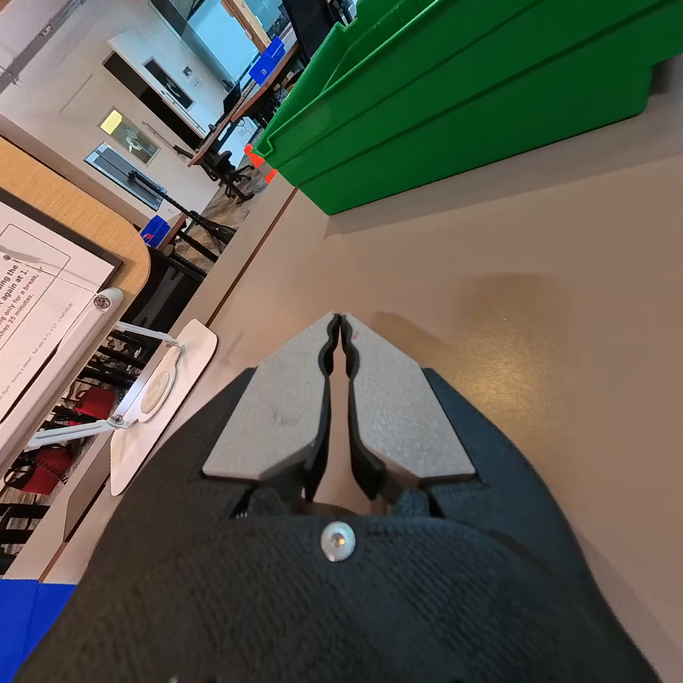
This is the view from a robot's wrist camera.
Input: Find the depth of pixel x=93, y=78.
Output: 472.8 cm
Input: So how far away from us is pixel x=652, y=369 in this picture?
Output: 10.7 cm
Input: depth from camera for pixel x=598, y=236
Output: 14.1 cm
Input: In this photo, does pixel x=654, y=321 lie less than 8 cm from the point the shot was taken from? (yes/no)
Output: No
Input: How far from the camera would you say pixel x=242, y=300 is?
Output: 39.2 cm
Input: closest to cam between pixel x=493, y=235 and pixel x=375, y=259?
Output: Pixel x=493, y=235
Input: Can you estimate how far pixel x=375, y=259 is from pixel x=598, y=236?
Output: 14.5 cm
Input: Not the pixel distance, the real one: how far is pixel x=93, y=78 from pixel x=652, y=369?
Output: 761.0 cm
